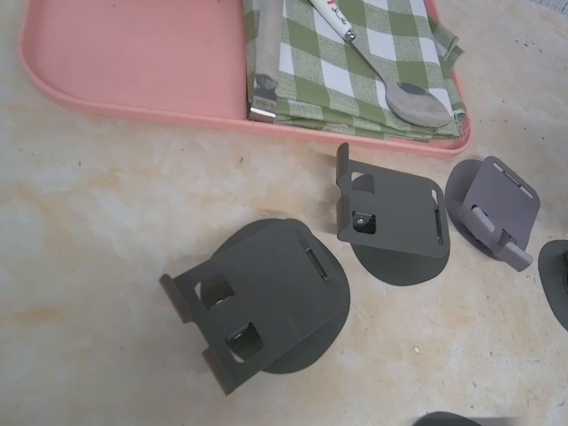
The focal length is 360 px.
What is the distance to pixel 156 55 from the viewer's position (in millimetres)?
247

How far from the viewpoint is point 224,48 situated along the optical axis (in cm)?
26.7

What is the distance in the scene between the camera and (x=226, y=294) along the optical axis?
18.4 centimetres

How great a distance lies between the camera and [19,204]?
18.9 centimetres

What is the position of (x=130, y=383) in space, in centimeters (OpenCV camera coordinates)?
(-7.0, 7.4, 16.4)

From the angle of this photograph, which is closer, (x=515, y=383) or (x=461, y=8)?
(x=515, y=383)

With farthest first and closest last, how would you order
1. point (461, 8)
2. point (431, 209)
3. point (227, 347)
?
point (461, 8) > point (431, 209) > point (227, 347)

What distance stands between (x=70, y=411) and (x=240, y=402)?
0.072 m

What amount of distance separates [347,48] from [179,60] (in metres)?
0.124

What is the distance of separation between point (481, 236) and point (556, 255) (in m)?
0.103

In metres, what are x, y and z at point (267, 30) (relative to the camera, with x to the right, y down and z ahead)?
(-0.009, -0.107, 0.247)

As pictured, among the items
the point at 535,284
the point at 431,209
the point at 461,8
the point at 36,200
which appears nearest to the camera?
the point at 36,200

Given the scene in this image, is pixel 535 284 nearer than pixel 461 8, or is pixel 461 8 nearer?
pixel 535 284

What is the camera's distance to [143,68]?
24.0 cm

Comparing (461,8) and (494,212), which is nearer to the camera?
(494,212)

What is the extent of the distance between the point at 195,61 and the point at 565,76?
1.359ft

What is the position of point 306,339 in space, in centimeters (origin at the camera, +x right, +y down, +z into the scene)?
(1.3, 6.6, 19.1)

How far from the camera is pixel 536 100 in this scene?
1.191ft

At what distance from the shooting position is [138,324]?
0.177 m

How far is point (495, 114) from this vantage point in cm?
33.1

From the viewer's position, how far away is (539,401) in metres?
0.210

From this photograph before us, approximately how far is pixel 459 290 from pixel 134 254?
0.671 feet

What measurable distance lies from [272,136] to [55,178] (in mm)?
123
